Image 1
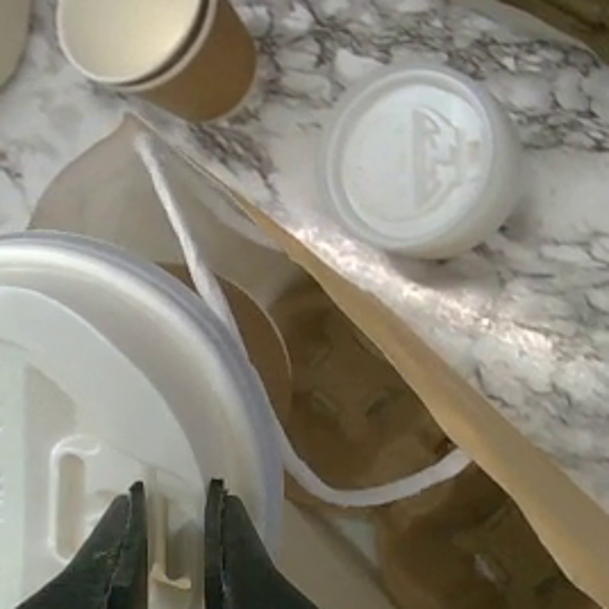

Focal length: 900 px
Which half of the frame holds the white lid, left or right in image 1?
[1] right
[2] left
1
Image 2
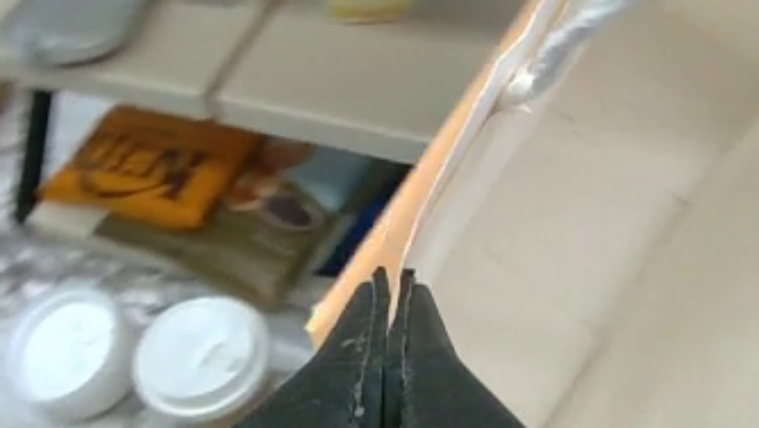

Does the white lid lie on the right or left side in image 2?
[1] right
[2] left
2
